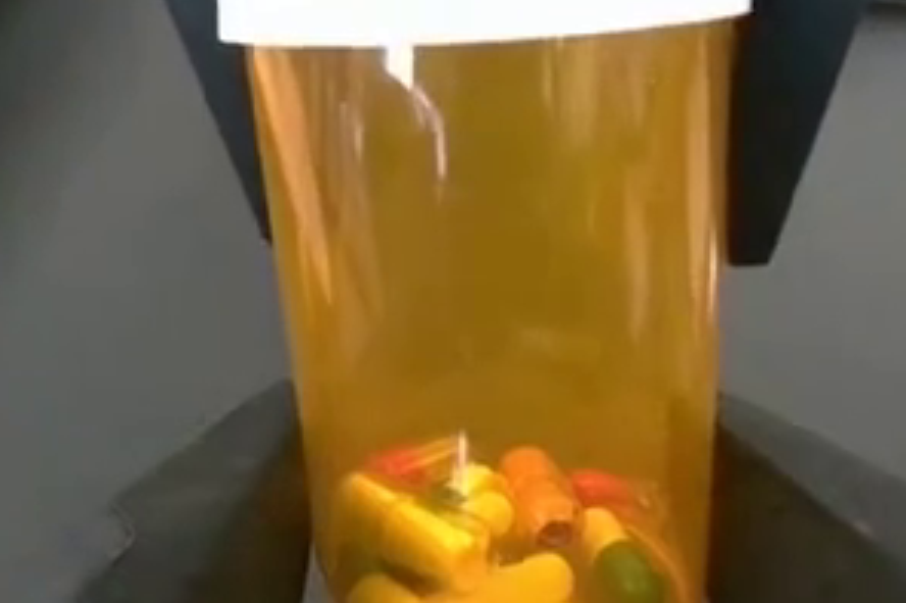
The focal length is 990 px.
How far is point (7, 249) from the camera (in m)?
0.274
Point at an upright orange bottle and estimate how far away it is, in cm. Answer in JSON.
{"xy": [512, 353], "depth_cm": 7.8}
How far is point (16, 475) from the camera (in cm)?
22.5
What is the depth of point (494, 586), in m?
0.081
